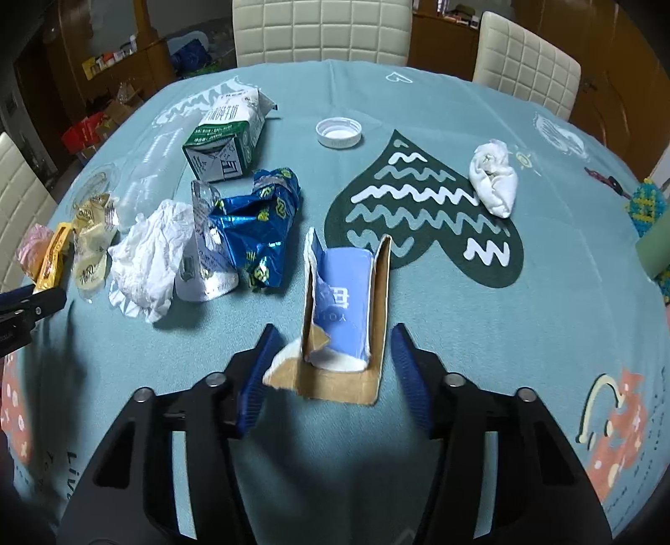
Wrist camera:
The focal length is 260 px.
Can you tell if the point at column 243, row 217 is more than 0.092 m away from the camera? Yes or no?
Yes.
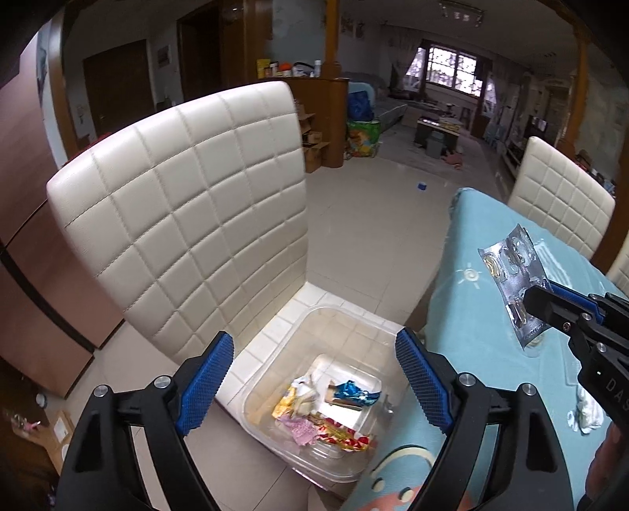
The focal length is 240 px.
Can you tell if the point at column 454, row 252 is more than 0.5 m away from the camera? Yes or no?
No.
